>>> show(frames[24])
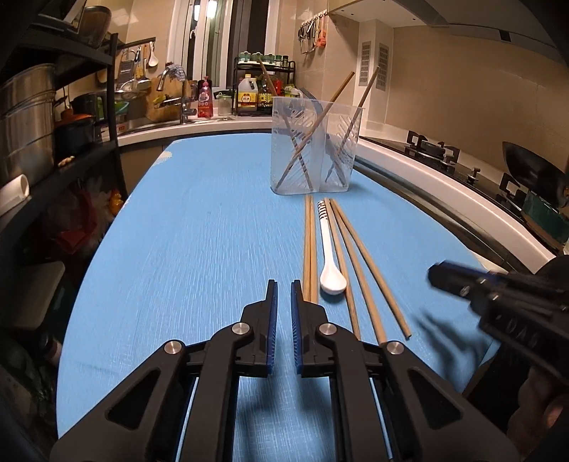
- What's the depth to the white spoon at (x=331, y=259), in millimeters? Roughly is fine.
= 210
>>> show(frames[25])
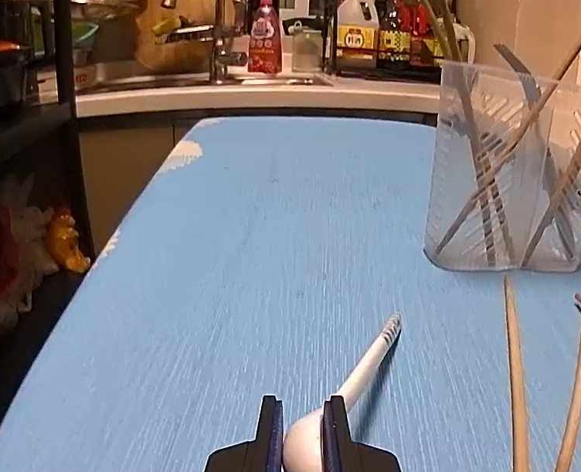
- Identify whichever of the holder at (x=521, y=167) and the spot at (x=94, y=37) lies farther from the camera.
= spot at (x=94, y=37)
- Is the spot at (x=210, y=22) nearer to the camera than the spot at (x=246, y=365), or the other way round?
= spot at (x=246, y=365)
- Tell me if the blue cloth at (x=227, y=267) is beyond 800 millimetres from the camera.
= no
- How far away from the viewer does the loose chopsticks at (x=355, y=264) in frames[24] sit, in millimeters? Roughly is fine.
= 211
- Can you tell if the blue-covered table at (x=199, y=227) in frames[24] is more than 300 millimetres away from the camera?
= no
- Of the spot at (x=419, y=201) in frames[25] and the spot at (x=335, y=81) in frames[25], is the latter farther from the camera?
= yes
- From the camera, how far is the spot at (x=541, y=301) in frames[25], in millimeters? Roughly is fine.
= 308
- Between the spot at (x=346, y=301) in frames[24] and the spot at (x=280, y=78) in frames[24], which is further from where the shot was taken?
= spot at (x=280, y=78) in frames[24]
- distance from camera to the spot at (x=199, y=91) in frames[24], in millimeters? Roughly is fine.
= 1124
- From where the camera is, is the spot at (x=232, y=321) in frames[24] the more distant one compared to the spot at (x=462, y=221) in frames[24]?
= no
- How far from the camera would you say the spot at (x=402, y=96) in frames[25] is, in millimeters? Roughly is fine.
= 990
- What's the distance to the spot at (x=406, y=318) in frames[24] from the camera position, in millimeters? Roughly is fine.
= 156
